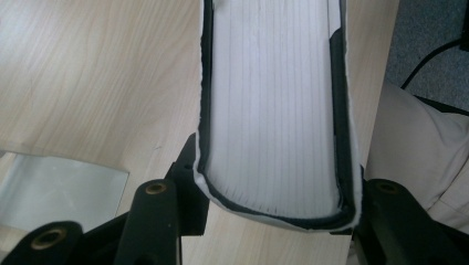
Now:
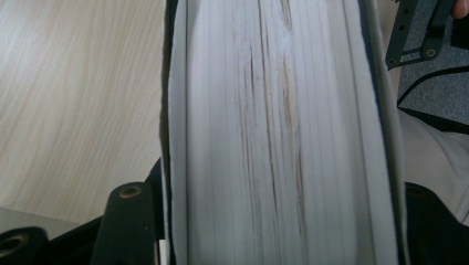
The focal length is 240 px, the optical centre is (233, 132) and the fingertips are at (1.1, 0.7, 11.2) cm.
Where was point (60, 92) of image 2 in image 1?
[80, 50]
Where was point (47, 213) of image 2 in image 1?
[63, 150]
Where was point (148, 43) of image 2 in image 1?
[161, 10]
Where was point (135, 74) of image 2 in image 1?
[148, 36]
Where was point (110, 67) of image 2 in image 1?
[126, 30]
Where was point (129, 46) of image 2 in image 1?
[144, 12]
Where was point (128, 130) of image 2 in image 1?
[139, 84]
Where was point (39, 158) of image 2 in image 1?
[59, 105]
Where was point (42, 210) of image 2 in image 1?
[60, 147]
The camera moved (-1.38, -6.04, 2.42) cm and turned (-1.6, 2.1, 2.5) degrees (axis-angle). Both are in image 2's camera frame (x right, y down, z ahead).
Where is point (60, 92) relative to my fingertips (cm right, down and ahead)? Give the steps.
Match in image 1: (80, 50)
Lens distortion: small
Without the rotation = (80, 50) rotated by (1.6, -2.1, -2.5) degrees = (62, 47)
Disparity in y = 47 − 92 = -45 px
Pixels from centre = 47 − 132 = -85 px
Depth = (focal length × move down − pixels from centre × move ahead) ÷ disparity = (240 × (-6.04) − (-85) × 2.42) ÷ (-45) = (-1449.6 − (-205.7)) ÷ (-45) = -1243.9 ÷ (-45) = 27.6 cm
Right of the camera ≈ -20.1 cm
Down from the camera ≈ -4.7 cm
From the fingertips = (right, down, depth) − fingertips = (-20.1, -4.7, 27.6) − (1.1, 0.7, 11.2) = (-21.2, -5.4, 16.4) cm
Is that point where the fingertips would close? no
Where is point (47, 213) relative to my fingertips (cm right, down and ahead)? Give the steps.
Match in image 1: (63, 150)
Lens distortion: small
Without the rotation = (63, 150) rotated by (1.6, -2.1, -2.5) degrees = (51, 151)
Disparity in y = 151 − 213 = -62 px
Pixels from centre = 151 − 132 = 19 px
Depth = (focal length × move down − pixels from centre × move ahead) ÷ disparity = (240 × (-6.04) − 19 × 2.42) ÷ (-62) = (-1449.6 − 45.98) ÷ (-62) = -1495.58 ÷ (-62) = 24.1 cm
Right of the camera ≈ -18.9 cm
Down from the camera ≈ 8.3 cm
From the fingertips = (right, down, depth) − fingertips = (-18.9, 8.3, 24.1) − (1.1, 0.7, 11.2) = (-20.0, 7.6, 12.9) cm
Is that point where the fingertips would close? no
